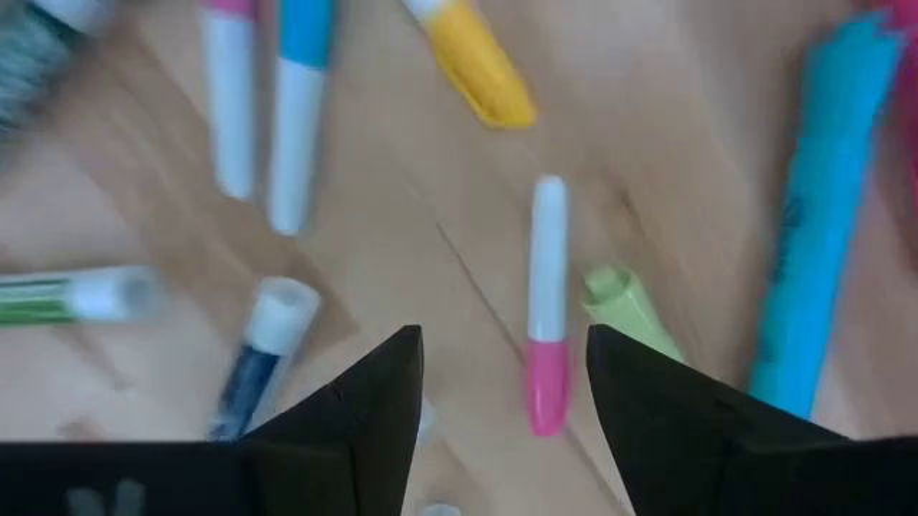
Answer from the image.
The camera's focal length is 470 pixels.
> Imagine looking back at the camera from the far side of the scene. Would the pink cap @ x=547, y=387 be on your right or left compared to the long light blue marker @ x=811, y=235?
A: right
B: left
A
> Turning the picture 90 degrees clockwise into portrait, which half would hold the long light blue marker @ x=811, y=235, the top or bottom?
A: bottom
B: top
A
